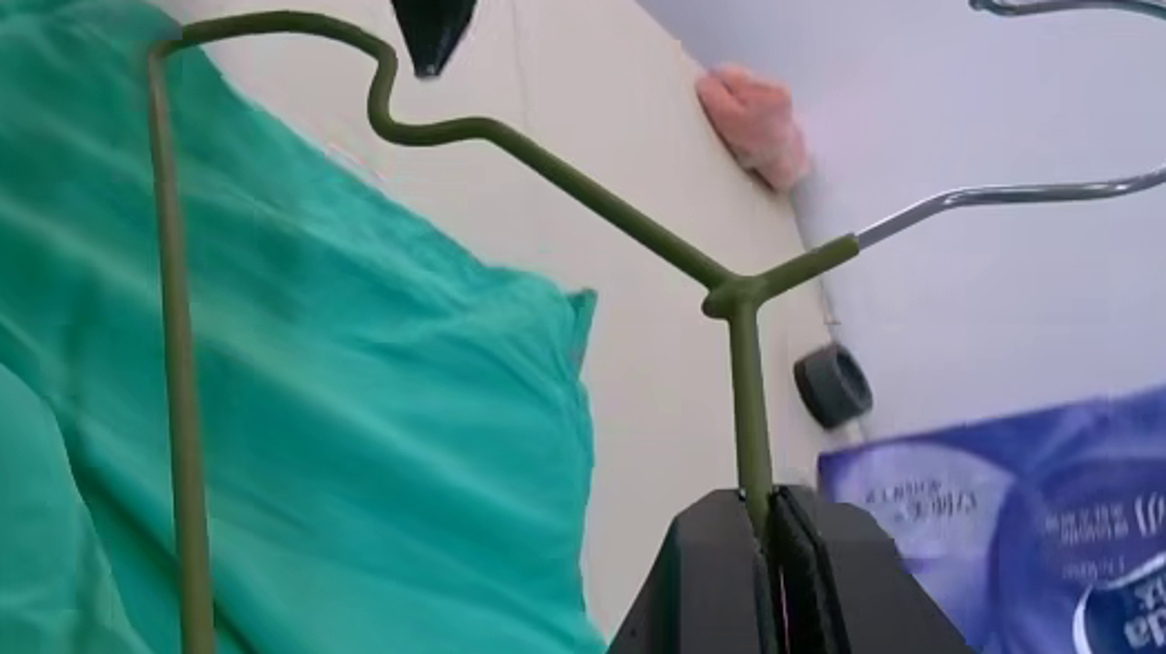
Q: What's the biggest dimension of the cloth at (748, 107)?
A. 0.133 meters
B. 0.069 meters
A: A
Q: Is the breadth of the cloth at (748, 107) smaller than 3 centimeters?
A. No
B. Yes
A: A
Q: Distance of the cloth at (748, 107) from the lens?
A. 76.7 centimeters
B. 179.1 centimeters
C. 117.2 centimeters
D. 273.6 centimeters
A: A
